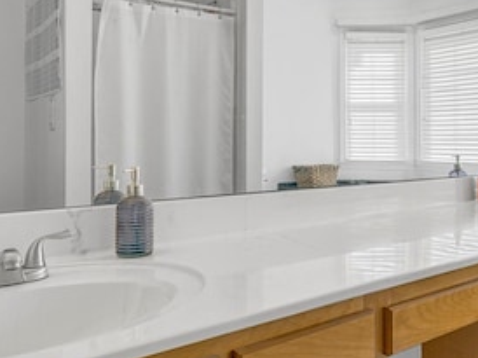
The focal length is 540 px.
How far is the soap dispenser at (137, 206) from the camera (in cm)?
112.7
